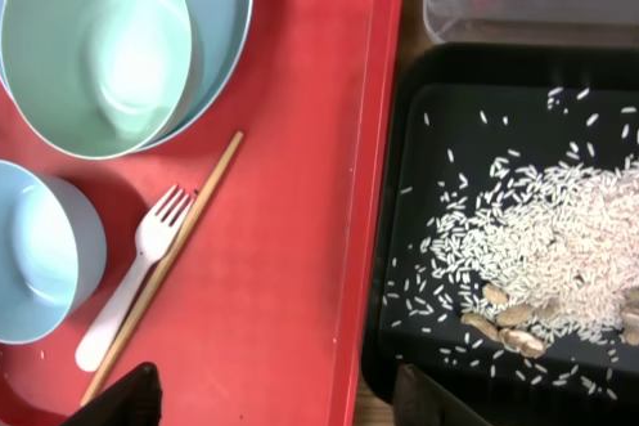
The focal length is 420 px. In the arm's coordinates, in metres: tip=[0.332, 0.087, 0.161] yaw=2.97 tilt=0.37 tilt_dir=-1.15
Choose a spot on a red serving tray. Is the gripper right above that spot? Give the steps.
Red serving tray: pixel (250, 330)
Spot straight below the gripper: (334, 254)
Error right in the image ~ -0.055 m
Error up in the image ~ -0.054 m
Image right, in the arm's axes = (cos(yaw), sin(yaw)) = (cos(2.97), sin(2.97)) = (-0.985, 0.171)
Image up, in the arm's axes = (-sin(yaw), cos(yaw)) = (-0.171, -0.985)
Move = error right * image right + error up * image up = -0.055 * (-0.985, 0.171) + (-0.054) * (-0.171, -0.985) = (0.063, 0.044) m
New position = tip + move = (0.332, 0.087) + (0.063, 0.044) = (0.395, 0.131) m
Length of the move = sqrt(0.063**2 + 0.044**2) = 0.077 m
Lined up (within 0.02 m)? 0.077 >= 0.02, so no
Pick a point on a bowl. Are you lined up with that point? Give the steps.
Bowl: pixel (16, 238)
Spot straight below the gripper: (334, 254)
Error right in the image ~ -0.235 m
Error up in the image ~ 0.000 m
Image right, in the arm's axes = (cos(yaw), sin(yaw)) = (cos(2.97), sin(2.97)) = (-0.985, 0.171)
Image up, in the arm's axes = (-sin(yaw), cos(yaw)) = (-0.171, -0.985)
Move = error right * image right + error up * image up = -0.235 * (-0.985, 0.171) + 0.000 * (-0.171, -0.985) = (0.231, -0.040) m
New position = tip + move = (0.332, 0.087) + (0.231, -0.040) = (0.563, 0.047) m
Length of the move = sqrt(0.231**2 + (-0.040)**2) = 0.234 m
Lined up (within 0.02 m)? 0.234 >= 0.02, so no
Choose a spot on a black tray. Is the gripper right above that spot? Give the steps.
Black tray: pixel (464, 79)
Spot straight below the gripper: (334, 254)
Error right in the image ~ 0.068 m
Error up in the image ~ 0.100 m
Image right, in the arm's axes = (cos(yaw), sin(yaw)) = (cos(2.97), sin(2.97)) = (-0.985, 0.171)
Image up, in the arm's axes = (-sin(yaw), cos(yaw)) = (-0.171, -0.985)
Move = error right * image right + error up * image up = 0.068 * (-0.985, 0.171) + 0.100 * (-0.171, -0.985) = (-0.084, -0.087) m
New position = tip + move = (0.332, 0.087) + (-0.084, -0.087) = (0.248, 0.000) m
Length of the move = sqrt((-0.084)**2 + (-0.087)**2) = 0.121 m
Lined up (within 0.02 m)? 0.121 >= 0.02, so no
